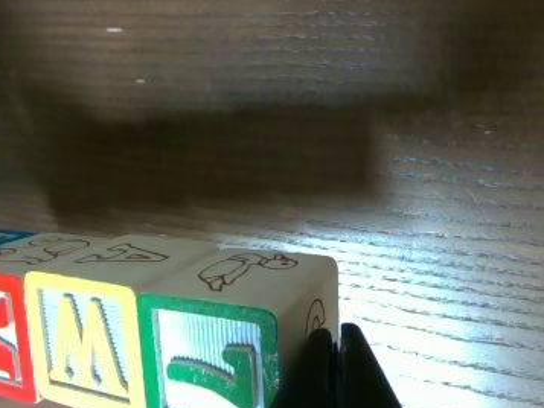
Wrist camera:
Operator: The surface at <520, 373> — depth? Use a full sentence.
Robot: From the viewpoint of this photo, the surface at <520, 373> is 143 millimetres away.
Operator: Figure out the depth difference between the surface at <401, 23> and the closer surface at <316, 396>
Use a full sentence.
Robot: The range offset of the surface at <401, 23> beyond the surface at <316, 396> is 61 millimetres.
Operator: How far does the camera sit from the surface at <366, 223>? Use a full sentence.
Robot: Relative to the camera, the surface at <366, 223> sits at a depth of 147 millimetres.
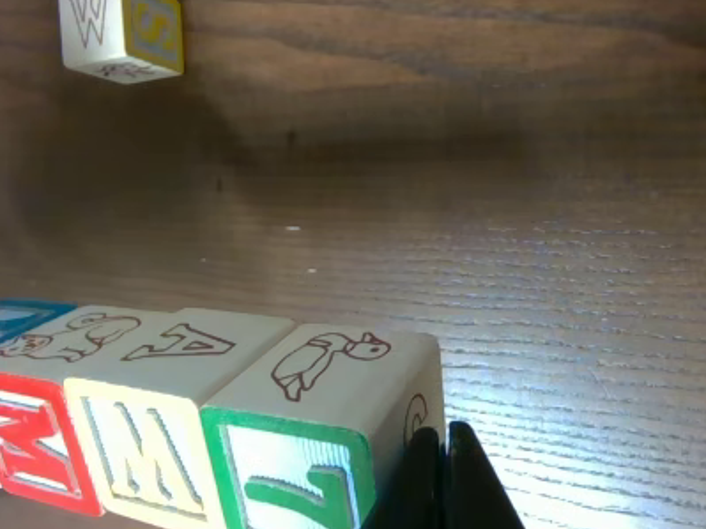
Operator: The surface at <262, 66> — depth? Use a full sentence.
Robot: From the viewpoint of this photo, the surface at <262, 66> is 225 millimetres away.
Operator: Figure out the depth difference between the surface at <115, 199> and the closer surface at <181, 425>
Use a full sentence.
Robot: The range offset of the surface at <115, 199> beyond the surface at <181, 425> is 166 millimetres.
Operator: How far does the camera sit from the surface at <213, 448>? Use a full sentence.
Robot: Relative to the camera, the surface at <213, 448> sits at a depth of 94 millimetres.
